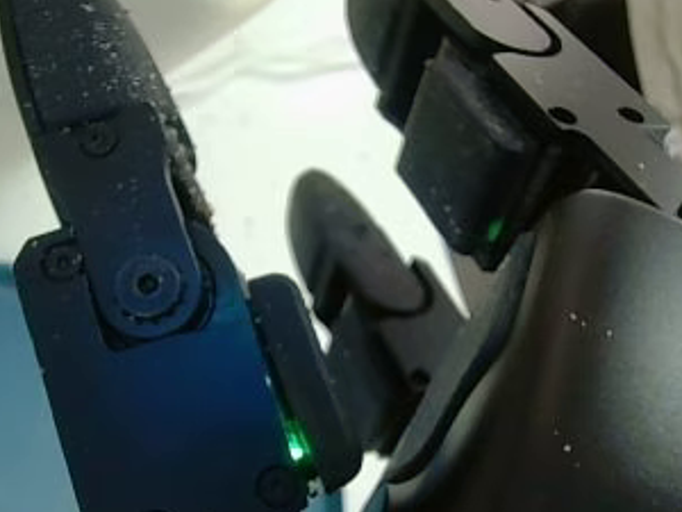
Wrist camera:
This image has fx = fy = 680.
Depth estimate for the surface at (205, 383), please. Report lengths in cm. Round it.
7 cm
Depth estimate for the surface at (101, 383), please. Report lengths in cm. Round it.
7 cm
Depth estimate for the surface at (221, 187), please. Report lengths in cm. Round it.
39 cm
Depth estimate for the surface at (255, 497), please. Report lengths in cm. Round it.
7 cm
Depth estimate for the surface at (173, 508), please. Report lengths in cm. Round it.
7 cm
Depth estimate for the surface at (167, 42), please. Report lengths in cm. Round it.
16 cm
